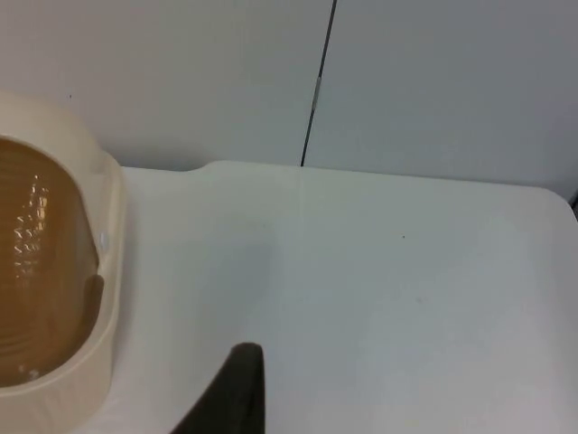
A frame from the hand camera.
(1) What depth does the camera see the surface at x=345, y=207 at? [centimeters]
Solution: Roughly 70.6 cm
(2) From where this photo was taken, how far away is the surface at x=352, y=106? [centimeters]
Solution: Roughly 66.5 cm
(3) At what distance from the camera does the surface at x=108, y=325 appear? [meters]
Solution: Roughly 0.411 m
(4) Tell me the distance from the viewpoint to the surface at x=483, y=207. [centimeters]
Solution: Roughly 74.0 cm
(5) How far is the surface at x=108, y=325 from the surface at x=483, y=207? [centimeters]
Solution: Roughly 52.4 cm
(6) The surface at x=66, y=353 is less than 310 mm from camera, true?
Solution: No
